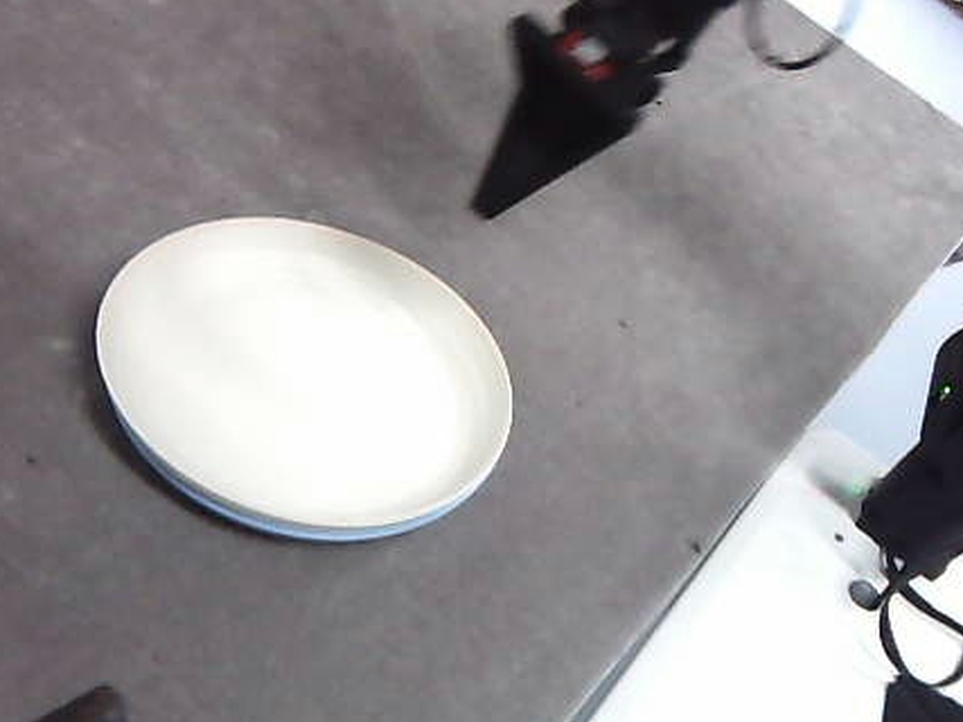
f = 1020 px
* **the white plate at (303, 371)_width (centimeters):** 20.7
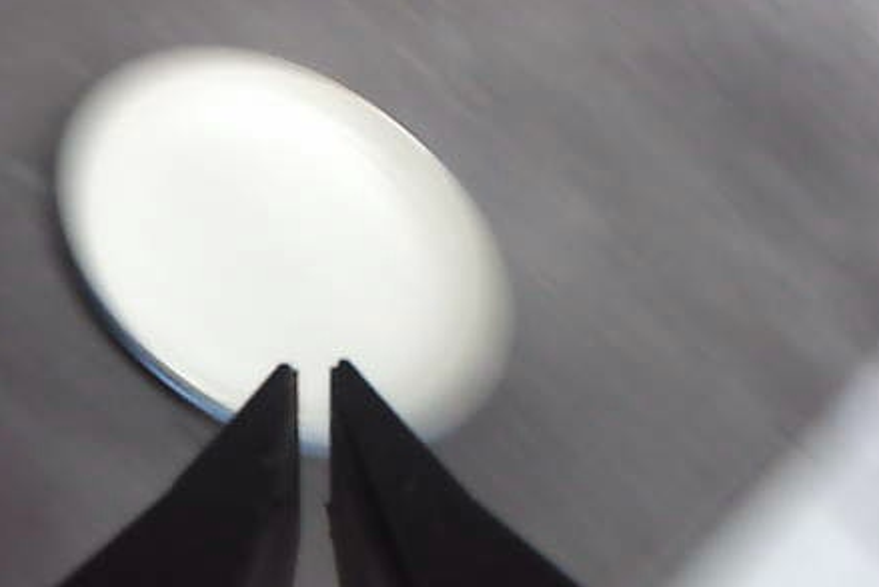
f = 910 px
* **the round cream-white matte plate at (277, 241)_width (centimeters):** 24.9
